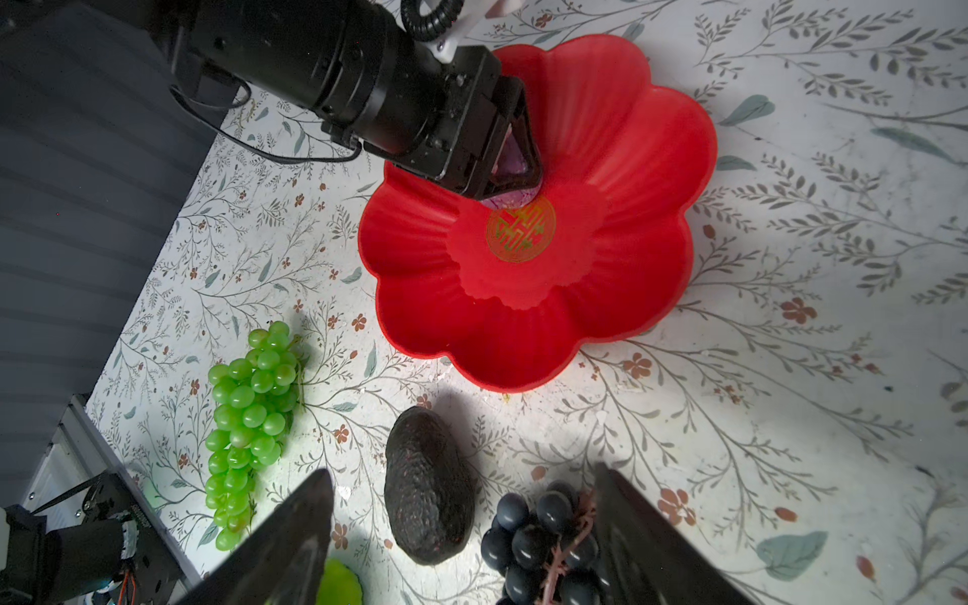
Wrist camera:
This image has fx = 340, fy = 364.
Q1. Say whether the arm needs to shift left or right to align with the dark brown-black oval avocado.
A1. Left.

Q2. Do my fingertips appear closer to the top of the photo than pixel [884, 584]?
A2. Yes.

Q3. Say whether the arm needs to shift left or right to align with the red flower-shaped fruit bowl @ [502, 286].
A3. Right.

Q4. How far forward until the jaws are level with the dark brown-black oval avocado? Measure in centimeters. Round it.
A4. 7 cm.

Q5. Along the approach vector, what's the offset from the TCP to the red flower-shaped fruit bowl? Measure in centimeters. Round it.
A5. 19 cm.

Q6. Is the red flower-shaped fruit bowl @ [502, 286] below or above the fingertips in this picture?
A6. Above.

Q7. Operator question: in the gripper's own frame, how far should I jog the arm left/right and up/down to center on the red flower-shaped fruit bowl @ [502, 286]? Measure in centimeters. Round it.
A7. 3 cm to the right, 3 cm down.

